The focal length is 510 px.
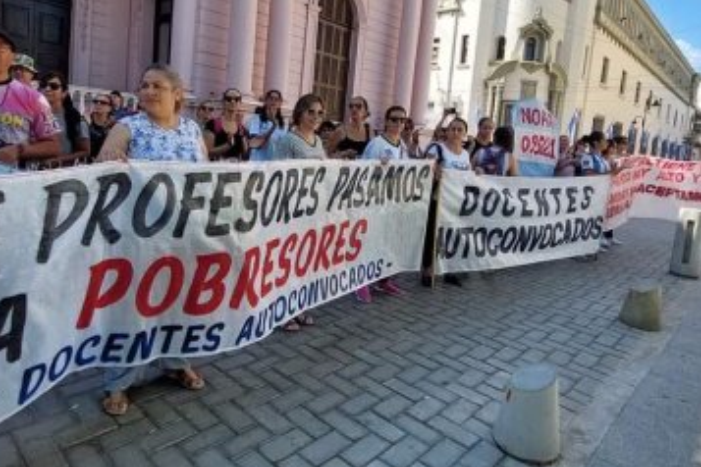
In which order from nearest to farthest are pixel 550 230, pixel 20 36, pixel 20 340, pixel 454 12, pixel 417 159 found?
pixel 20 340
pixel 417 159
pixel 550 230
pixel 20 36
pixel 454 12

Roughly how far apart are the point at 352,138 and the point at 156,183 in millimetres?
2971

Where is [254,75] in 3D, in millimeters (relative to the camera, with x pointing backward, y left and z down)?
(-10789, 2082, -3423)

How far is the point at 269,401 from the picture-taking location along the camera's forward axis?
10.5ft

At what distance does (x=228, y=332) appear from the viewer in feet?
10.0

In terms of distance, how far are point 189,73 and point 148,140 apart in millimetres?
7467

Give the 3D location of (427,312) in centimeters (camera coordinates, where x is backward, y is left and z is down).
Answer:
(-498, -72, 74)

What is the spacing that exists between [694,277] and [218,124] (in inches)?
266

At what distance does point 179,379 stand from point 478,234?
339cm

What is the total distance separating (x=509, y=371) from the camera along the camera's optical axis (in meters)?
3.92

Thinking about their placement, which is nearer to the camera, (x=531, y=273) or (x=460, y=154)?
(x=460, y=154)

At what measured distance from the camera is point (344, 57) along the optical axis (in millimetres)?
13561

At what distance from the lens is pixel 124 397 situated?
2957mm

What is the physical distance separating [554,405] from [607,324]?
2702mm

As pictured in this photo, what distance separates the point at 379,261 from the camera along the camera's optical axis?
450 centimetres

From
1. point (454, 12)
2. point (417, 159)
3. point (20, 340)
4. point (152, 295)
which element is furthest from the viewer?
point (454, 12)

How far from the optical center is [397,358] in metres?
3.95

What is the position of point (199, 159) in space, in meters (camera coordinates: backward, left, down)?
(-3.02, 0.91, -0.45)

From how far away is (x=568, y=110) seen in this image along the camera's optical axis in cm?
3080

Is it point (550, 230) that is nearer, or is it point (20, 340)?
point (20, 340)

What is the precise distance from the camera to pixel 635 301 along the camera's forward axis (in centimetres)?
514

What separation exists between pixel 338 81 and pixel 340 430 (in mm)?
11835
